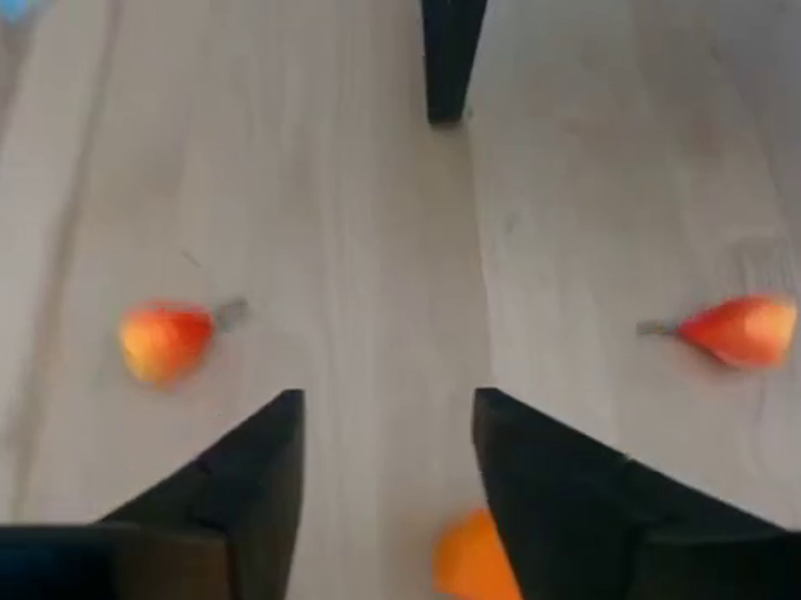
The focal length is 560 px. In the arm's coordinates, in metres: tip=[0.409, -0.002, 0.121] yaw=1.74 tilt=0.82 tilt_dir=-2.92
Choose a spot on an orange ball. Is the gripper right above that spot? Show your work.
Orange ball: at (477, 566)
Spot straight below the gripper: (378, 497)
Gap right in the image ≈ 0.030 m
Gap up in the image ≈ -0.025 m
Image right, in the arm's axes = (cos(yaw), sin(yaw)) = (cos(1.74), sin(1.74)) = (-0.168, 0.986)
Image up, in the arm's axes = (-sin(yaw), cos(yaw)) = (-0.986, -0.168)
Move = gap right × image right + gap up × image up = 0.030 × (-0.168, 0.986) + (-0.025) × (-0.986, -0.168) = (0.020, 0.034) m
Goal = tip + move = (0.409, -0.002) + (0.020, 0.034) = (0.429, 0.032) m
Length of the move = √(0.020² + 0.034²) = 0.039 m
Lined up (within 0.02 m)? 0.039 ≥ 0.02, so no
